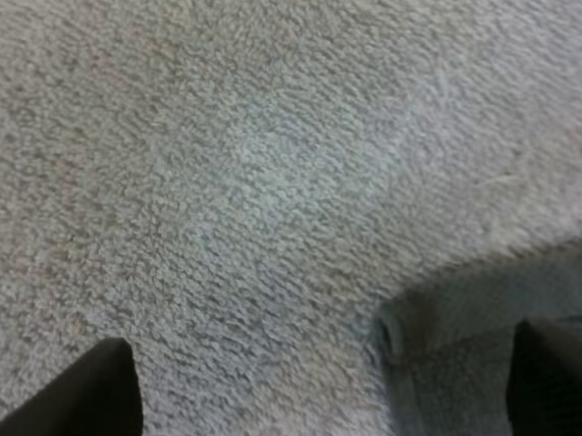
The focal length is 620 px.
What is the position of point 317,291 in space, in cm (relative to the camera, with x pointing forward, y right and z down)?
(16.5, 0.7, 2.0)

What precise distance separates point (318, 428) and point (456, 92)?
0.096m

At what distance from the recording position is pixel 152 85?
0.522 feet

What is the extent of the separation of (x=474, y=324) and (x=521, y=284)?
0.016 meters

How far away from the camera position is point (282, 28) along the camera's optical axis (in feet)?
0.522

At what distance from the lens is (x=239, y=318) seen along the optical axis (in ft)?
0.540

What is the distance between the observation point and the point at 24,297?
16.3 centimetres

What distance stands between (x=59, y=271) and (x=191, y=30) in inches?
2.79

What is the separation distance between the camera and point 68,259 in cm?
16.2

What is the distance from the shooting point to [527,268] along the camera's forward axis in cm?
16.3

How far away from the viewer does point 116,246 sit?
162mm

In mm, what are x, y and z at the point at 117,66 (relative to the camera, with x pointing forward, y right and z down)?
(159, -44, -38)

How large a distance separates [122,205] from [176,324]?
0.034 metres

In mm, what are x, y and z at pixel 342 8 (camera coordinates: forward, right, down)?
(159, 13, -53)

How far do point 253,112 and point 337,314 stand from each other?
0.058 m

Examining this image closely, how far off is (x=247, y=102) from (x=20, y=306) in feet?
0.261

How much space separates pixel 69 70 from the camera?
159 mm

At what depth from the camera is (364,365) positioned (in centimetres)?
16.6
